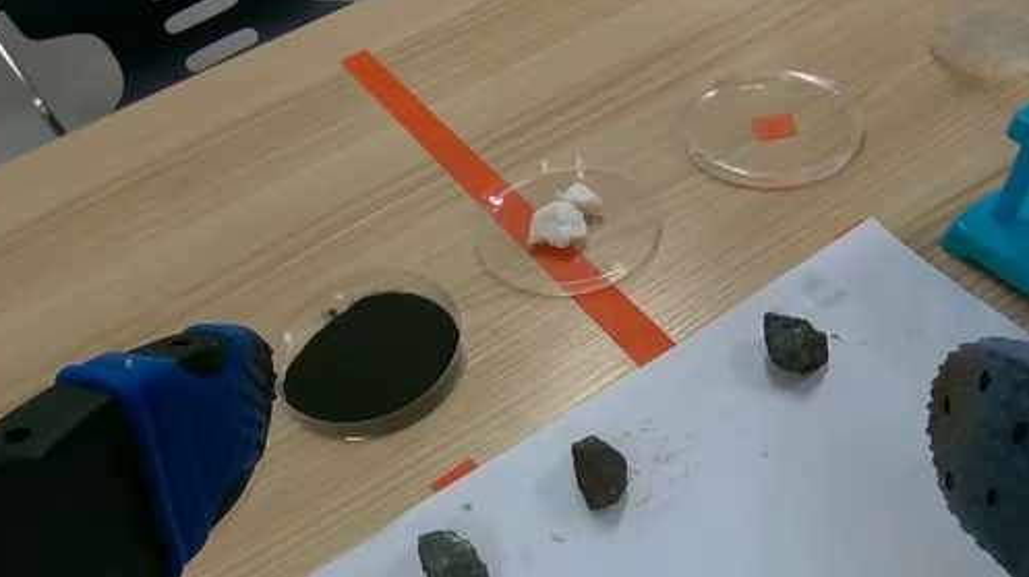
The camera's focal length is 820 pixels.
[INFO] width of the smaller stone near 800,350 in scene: 24 millimeters
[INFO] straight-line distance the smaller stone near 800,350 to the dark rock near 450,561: 157 millimeters
